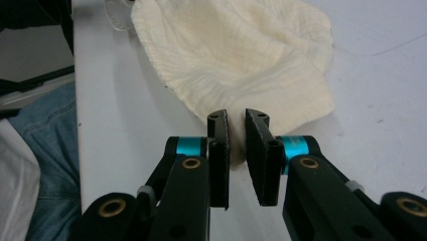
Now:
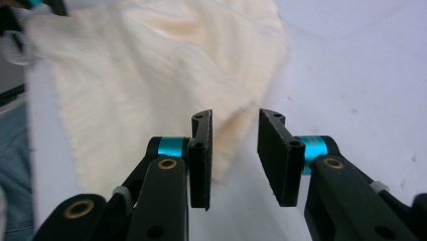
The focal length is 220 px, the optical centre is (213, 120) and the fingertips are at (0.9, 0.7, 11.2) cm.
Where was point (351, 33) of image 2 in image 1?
[382, 52]
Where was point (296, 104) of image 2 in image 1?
[328, 112]
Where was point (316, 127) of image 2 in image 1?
[343, 131]
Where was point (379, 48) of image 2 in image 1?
[407, 68]
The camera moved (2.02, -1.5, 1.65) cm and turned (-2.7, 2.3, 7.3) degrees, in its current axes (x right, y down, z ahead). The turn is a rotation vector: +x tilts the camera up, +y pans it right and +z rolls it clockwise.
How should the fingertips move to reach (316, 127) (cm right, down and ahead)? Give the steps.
Same point in image 1: (343, 131)
Lens distortion: small
With the camera's turn undone = (343, 131) rotated by (2.7, -2.3, -7.3) degrees = (331, 105)
Parallax in y = 105 - 127 = -22 px
Pixels from centre = 105 - 120 = -15 px
Depth = (focal length · move down - pixels from centre · move ahead) / parallax = (220 · (-1.5) - (-15) · 1.65) / (-22) = (-330 - (-24.75)) / (-22) = -305.25 / (-22) = 13.9 cm
Right of the camera = (x - centre x) · depth / focal length = (316 - 213) · 13.9 / 220 = 6.5 cm
Down from the camera = (y - centre y) · depth / focal length = (127 - 120) · 13.9 / 220 = 0.4 cm
Offset = (right, down, depth) - fingertips = (6.5, 0.4, 13.9) - (0.9, 0.7, 11.2) = (5.6, -0.3, 2.7) cm
Between the fingers? no
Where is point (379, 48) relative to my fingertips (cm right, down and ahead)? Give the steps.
Same point in image 1: (407, 68)
Lens distortion: small, but the parallax is too slight for a reliable depth
Depth ≈ 17.7 cm
Right of the camera = (x - centre x) · depth / focal length = (379 - 213) · 17.7 / 220 = 13.4 cm
Down from the camera = (y - centre y) · depth / focal length = (48 - 120) · 17.7 / 220 = -5.8 cm
Offset = (right, down, depth) - fingertips = (13.4, -5.8, 17.7) - (0.9, 0.7, 11.2) = (12.5, -6.5, 6.5) cm
Between the fingers? no
